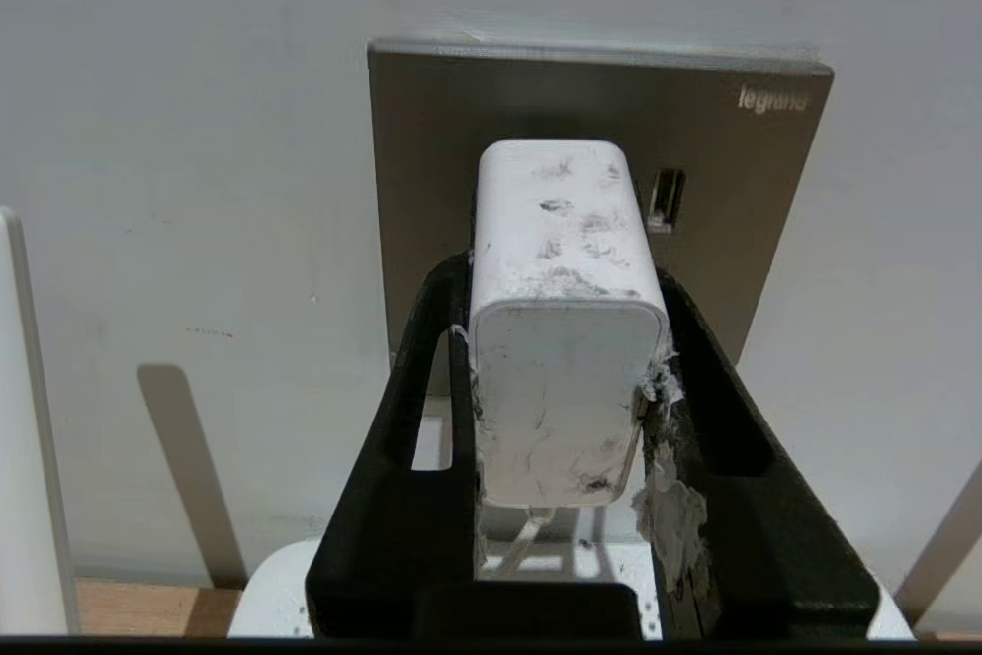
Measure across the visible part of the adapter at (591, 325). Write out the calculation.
Real size ≈ 3.0 cm
Endpoints: (469, 322), (669, 327)
Size in the image = sqrt((669 - 469)^2 + (327 - 322)^2) = 200 px
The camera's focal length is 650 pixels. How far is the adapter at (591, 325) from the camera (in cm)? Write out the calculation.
Distance = focal length * real size / size in the image = 650 * 3.0 / 200 = 9.8 cm
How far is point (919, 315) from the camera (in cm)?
16.2
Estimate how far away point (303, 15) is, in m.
0.127
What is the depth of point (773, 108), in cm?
12.9
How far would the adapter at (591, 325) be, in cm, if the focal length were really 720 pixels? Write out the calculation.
Distance = focal length * real size / size in the image = 720 * 3.0 / 200 = 10.8 cm
